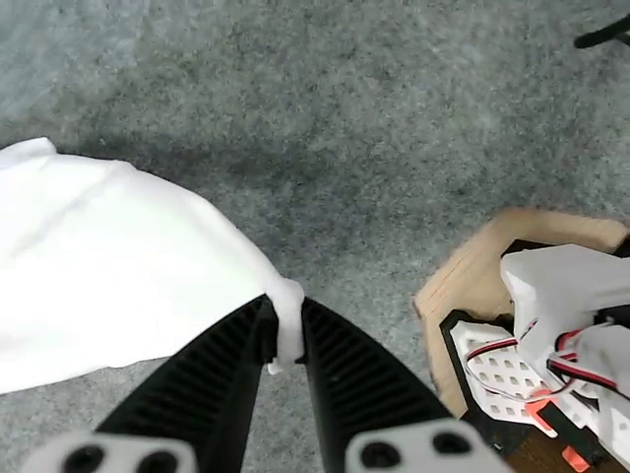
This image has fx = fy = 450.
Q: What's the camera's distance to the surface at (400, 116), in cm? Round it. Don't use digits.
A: Twenty-five centimetres
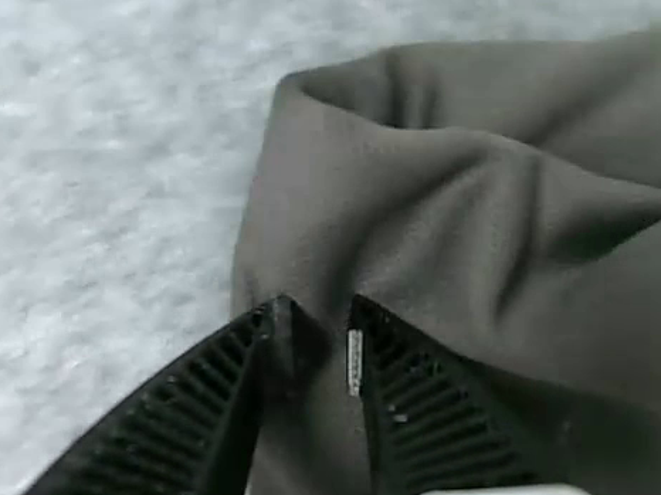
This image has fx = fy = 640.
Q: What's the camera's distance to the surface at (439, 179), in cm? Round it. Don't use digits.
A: Thirteen centimetres
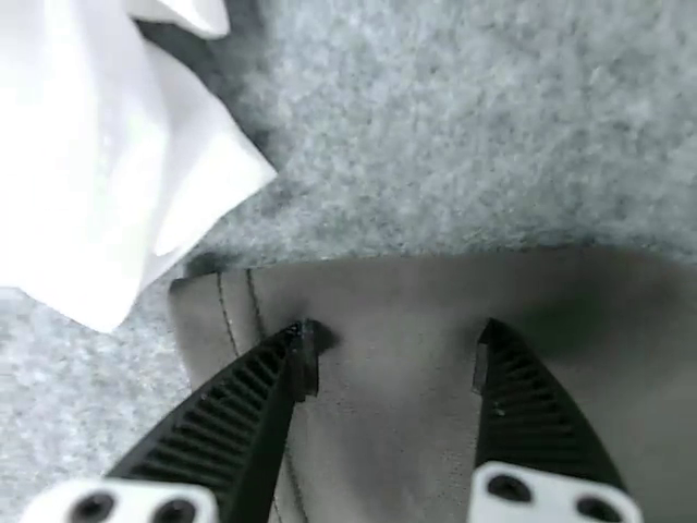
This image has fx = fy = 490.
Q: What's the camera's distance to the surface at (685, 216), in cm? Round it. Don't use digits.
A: Eleven centimetres
